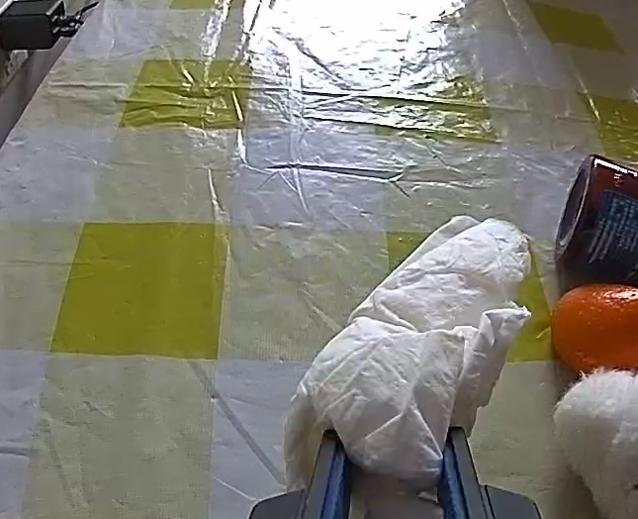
- Can you see whether the spot at (127, 512) or the spot at (244, 296) is farther from the camera?
- The spot at (244, 296).
- Tell me the distance from the camera to the spot at (188, 283). [mm] Roughly is fine.
- Depth: 203mm.
- What is the Euclidean distance between the spot at (244, 296) and the spot at (265, 363)? [mm] Roughly is fine.
- It's about 26mm.
- depth of the spot at (548, 354)
[mm] Roughly is fine.
- Looks like 193mm.
